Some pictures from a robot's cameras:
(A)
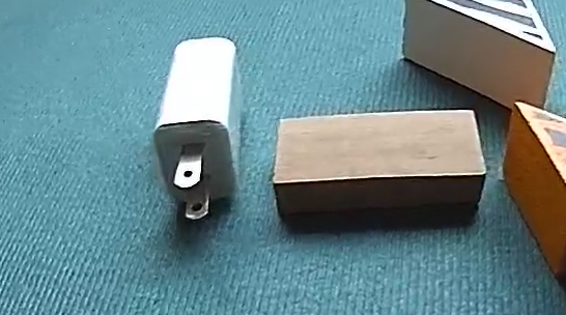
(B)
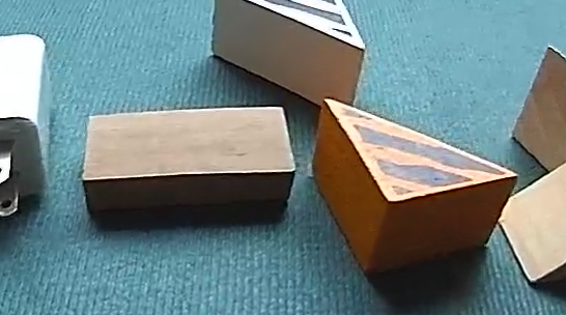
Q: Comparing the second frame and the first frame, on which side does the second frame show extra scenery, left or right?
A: right
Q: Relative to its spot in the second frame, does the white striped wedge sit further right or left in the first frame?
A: right
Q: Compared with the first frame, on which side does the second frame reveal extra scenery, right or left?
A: right
